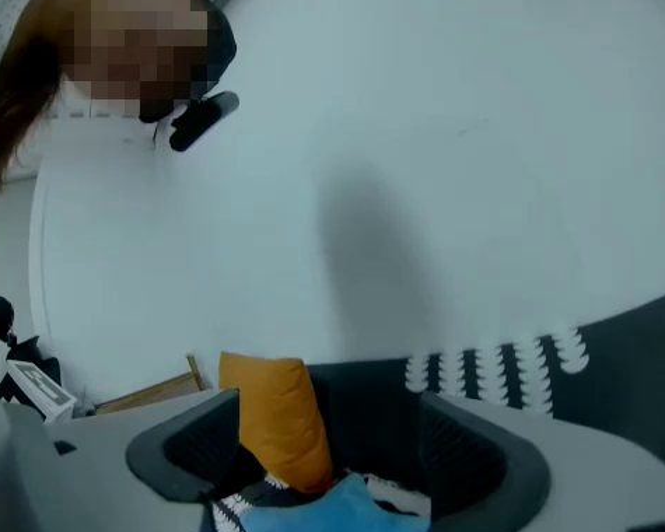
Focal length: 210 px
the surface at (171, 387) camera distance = 91.9cm
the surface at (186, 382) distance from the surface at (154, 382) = 24.7cm
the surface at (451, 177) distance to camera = 33.4cm
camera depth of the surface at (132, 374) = 87.3cm
